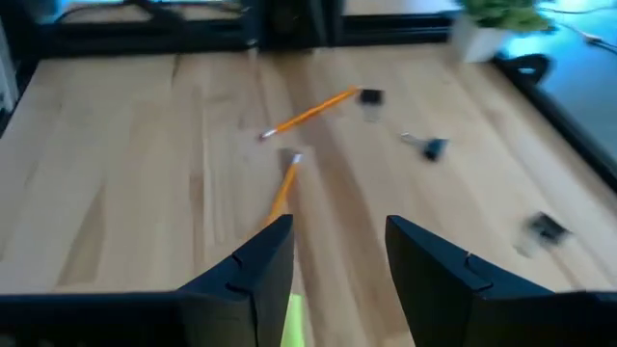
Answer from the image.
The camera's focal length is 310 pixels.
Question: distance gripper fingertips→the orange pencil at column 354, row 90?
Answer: 39.9 cm

